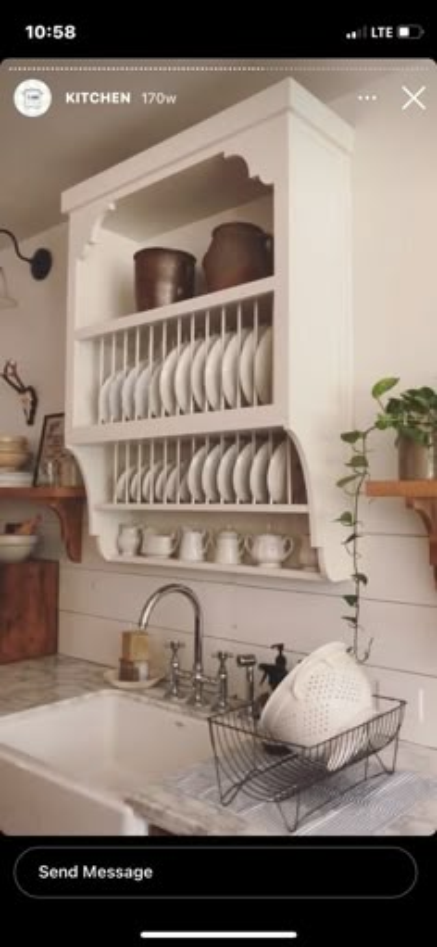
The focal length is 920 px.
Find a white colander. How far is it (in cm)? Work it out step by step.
Location: (319, 697)
Edges: (269, 734), (360, 666)
Size in the image = √((360 - 269)² + (734 - 666)²) = 114 px
Real size ≈ 26.5 cm
Depth = focal length × real size / size in the image = 920 × 26.5 / 114 = 213.9 cm
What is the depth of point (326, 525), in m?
2.513
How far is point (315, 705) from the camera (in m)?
2.130
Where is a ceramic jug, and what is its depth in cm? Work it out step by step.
Location: (237, 256)
Edges: (206, 278), (269, 234)
Size in the image = √((269 - 206)² + (278 - 234)²) = 77 px
Real size ≈ 22.1 cm
Depth = focal length × real size / size in the image = 920 × 22.1 / 77 = 264.1 cm
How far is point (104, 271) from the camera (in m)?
3.124
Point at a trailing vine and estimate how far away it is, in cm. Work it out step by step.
Location: (352, 512)
Edges: (352, 653), (382, 378)
Size in the image = √((382 - 352)² + (653 - 378)²) = 277 px
Real size ≈ 76.5 cm
Depth = focal length × real size / size in the image = 920 × 76.5 / 277 = 254.1 cm
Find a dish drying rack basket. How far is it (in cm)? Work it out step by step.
Location: (295, 760)
Edges: (215, 768), (397, 744)
Size in the image = √((397 - 215)² + (768 - 744)²) = 184 px
Real size ≈ 44.4 cm
Depth = focal length × real size / size in the image = 920 × 44.4 / 184 = 222.0 cm
